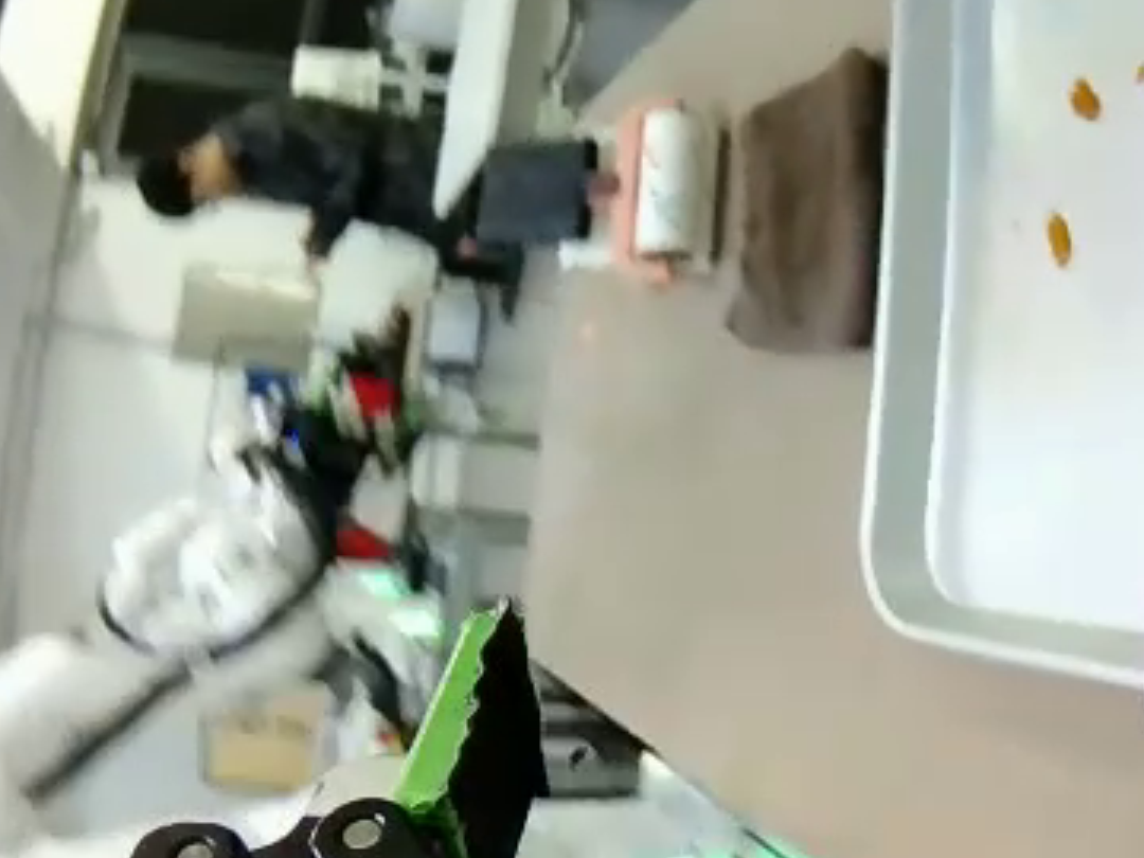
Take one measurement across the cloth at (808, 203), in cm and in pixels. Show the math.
Actual size ≈ 16.0 cm
Opposite edges: (800, 352), (815, 76)
Size in pixels = sqrt((815 - 800)^2 + (352 - 76)^2) = 276 px
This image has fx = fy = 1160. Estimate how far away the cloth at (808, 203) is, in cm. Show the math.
Distance = focal length * actual size / size in pixels = 1160 * 16.0 / 276 = 67.2 cm
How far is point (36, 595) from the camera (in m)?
5.30
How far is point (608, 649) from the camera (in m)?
0.90
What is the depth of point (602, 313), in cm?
106.3
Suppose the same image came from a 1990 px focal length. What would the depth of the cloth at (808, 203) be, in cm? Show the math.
Distance = focal length * actual size / size in pixels = 1990 * 16.0 / 276 = 115.4 cm
